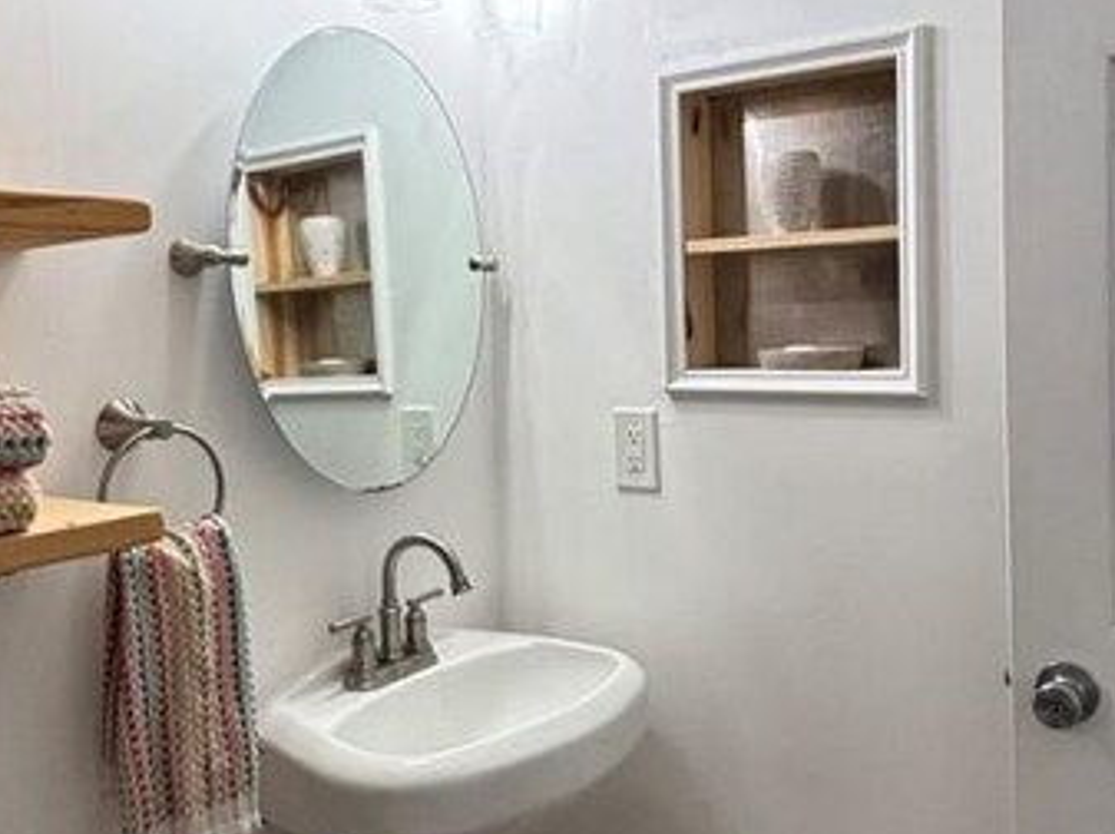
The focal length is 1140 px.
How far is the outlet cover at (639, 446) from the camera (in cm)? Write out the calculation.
Opposite edges: (635, 407), (637, 495)
True size: about 13.4 cm
Apparent size = sqrt((637 - 635)^2 + (495 - 407)^2) = 88 px
Distance = focal length * true size / apparent size = 1140 * 13.4 / 88 = 173.6 cm
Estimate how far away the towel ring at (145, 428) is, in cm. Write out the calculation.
Opposite edges: (98, 481), (227, 481)
True size: about 15.0 cm
Apparent size = 227 - 98 = 129 px
Distance = focal length * true size / apparent size = 1140 * 15.0 / 129 = 132.6 cm
